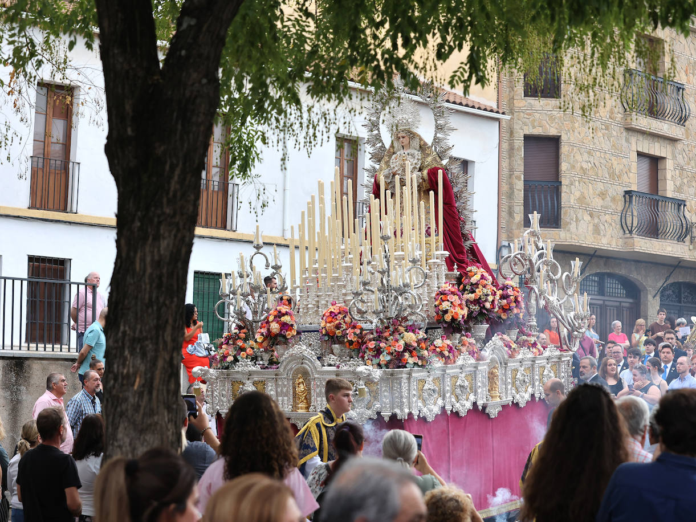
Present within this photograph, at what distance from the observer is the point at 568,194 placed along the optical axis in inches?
1596

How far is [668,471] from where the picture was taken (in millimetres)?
6781

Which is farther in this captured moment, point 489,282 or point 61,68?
point 489,282

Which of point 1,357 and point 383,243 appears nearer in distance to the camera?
point 383,243

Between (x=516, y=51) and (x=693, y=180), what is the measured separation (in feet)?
113

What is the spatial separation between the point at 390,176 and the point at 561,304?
7.23ft

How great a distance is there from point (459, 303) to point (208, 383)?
2688 mm

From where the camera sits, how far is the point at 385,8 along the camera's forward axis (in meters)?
10.8

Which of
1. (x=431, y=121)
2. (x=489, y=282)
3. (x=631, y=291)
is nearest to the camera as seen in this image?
(x=489, y=282)

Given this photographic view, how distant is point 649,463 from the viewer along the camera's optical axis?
682 centimetres

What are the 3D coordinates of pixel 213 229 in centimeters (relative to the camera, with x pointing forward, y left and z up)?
(3327, 228, 54)

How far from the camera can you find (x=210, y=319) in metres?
33.4

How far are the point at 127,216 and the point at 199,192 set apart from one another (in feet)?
1.28

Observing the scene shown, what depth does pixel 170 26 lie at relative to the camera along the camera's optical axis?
1334 cm

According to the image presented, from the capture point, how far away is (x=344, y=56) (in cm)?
1148

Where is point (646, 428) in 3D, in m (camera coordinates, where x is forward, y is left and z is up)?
(8.85, -1.35, -0.76)

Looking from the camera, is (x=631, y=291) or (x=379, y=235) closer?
(x=379, y=235)

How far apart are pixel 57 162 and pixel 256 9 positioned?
19.7 meters

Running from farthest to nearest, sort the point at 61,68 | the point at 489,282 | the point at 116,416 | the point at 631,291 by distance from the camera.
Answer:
1. the point at 631,291
2. the point at 489,282
3. the point at 61,68
4. the point at 116,416

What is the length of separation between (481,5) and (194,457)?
283 cm

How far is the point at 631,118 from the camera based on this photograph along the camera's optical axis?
135 ft

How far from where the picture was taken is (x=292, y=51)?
11913mm

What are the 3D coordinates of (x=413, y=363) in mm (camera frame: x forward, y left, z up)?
(15760, -527, -822)
